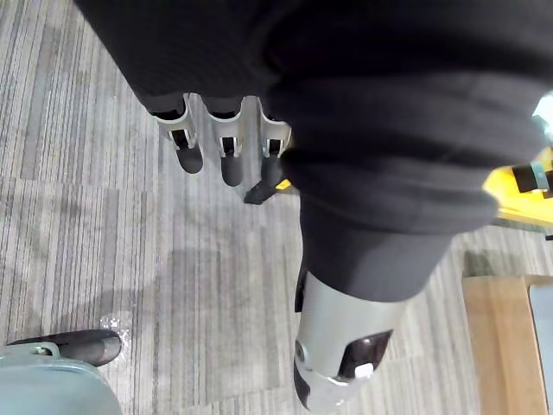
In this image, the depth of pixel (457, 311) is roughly 1062 mm.
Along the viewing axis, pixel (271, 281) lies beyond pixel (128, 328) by 154 mm.
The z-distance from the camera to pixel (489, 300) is 998 mm.
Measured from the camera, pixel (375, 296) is 73 mm away.
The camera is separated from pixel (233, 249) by 657 mm.
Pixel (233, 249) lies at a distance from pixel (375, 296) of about 604 mm.
